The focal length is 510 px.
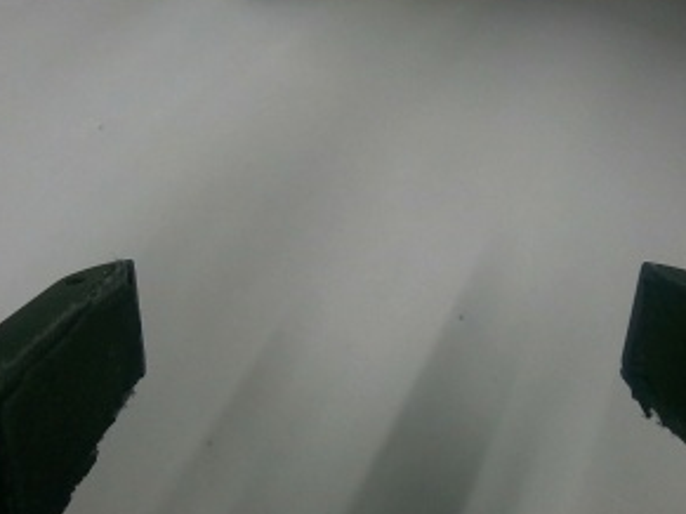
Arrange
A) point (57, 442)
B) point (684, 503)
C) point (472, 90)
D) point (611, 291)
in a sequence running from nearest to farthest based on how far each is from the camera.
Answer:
point (57, 442), point (684, 503), point (611, 291), point (472, 90)

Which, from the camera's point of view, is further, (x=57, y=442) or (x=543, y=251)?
(x=543, y=251)

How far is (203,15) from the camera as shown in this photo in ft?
0.624

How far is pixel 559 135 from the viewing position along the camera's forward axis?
0.178 meters

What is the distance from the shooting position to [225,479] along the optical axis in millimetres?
119

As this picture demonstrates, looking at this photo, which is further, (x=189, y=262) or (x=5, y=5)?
(x=5, y=5)

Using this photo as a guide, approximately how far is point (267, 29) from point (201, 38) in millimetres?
25

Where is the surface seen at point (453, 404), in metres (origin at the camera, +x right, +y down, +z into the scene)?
(0.028, 0.038, 0.132)

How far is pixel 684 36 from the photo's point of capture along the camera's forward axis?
0.210m

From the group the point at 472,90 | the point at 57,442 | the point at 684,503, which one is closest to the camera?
the point at 57,442

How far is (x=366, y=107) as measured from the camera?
0.176m

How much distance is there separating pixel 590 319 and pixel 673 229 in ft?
0.155

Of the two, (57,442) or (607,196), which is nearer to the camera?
(57,442)

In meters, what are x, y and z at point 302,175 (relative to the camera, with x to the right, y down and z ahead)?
(-0.013, -0.026, 0.160)

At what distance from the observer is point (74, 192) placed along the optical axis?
0.151m

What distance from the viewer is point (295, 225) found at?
152 millimetres

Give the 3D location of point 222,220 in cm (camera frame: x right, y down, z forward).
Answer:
(-3.5, -1.1, 15.0)

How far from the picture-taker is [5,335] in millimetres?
65

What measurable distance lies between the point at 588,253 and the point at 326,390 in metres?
0.090

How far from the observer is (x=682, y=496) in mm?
127

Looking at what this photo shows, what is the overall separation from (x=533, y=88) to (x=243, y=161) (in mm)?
109

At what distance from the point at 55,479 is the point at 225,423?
6.1cm

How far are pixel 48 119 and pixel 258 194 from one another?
7.4 centimetres
